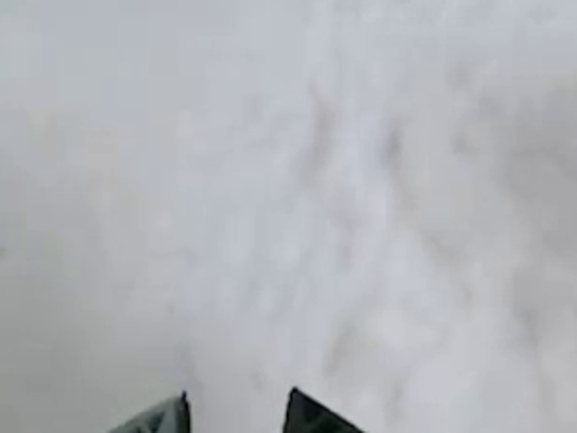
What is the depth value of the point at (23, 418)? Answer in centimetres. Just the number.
18.2

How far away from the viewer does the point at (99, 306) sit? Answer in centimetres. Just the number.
18.9

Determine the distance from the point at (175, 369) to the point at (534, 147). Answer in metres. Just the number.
0.089

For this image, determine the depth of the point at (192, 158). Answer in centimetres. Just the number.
20.0

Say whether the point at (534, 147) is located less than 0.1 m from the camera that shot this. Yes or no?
No.

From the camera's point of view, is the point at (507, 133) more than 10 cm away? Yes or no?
Yes.

